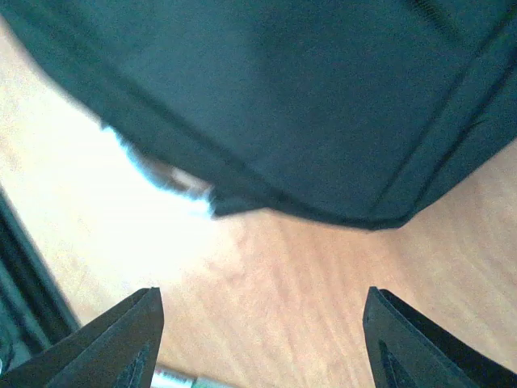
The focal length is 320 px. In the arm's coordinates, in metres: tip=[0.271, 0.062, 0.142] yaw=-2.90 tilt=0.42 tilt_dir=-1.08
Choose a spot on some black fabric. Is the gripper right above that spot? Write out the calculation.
Black fabric: pixel (336, 112)
Going straight down, the gripper lands at: (284, 233)
Gap right in the picture ≈ 0.032 m
Gap up in the picture ≈ 0.081 m
Picture right, in the arm's axes = (cos(yaw), sin(yaw)) = (cos(-2.90), sin(-2.90)) = (-0.971, -0.239)
Picture up, in the arm's axes = (-sin(yaw), cos(yaw)) = (0.239, -0.971)
Move = gap right × picture right + gap up × picture up = 0.032 × (-0.971, -0.239) + 0.081 × (0.239, -0.971) = (-0.012, -0.086) m
Goal = tip + move = (0.271, 0.062) + (-0.012, -0.086) = (0.259, -0.024) m
Distance to move = √((-0.012)² + (-0.086)²) = 0.087 m
Lined up (within 0.02 m)? 0.087 ≥ 0.02, so no
